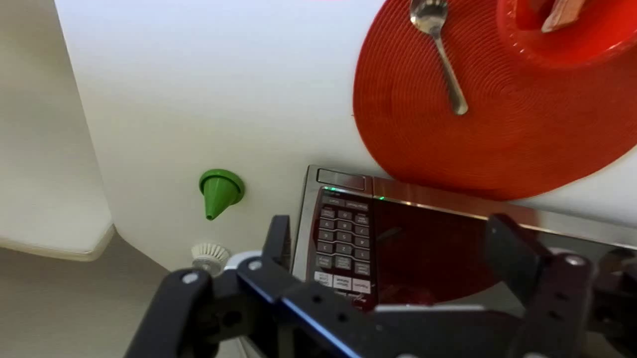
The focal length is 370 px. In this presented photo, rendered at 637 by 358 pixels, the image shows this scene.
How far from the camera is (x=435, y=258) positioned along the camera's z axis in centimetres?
42.4

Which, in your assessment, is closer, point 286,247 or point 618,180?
point 286,247

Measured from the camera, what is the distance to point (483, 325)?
9.0 cm

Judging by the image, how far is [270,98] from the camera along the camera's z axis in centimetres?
46.3

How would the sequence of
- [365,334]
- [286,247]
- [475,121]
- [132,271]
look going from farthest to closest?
[132,271], [475,121], [286,247], [365,334]

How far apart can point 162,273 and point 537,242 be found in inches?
31.43

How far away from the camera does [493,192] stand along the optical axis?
524mm

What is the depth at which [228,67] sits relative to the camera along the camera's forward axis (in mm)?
440

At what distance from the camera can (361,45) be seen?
1.340 feet

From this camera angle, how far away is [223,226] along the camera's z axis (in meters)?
0.63

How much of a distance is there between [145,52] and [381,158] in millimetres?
327

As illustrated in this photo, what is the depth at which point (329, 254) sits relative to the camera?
0.39 metres

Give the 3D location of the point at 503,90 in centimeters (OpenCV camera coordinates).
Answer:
(21.4, -10.5, 42.5)

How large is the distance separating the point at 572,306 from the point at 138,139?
0.55 meters

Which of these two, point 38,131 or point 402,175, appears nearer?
point 402,175

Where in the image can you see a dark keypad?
[344,243]

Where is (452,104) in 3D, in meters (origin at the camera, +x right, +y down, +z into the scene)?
(0.160, -0.093, 0.442)

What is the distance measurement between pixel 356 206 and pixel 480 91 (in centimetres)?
19.9

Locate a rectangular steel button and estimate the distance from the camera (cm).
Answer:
(341, 179), 47.9 cm
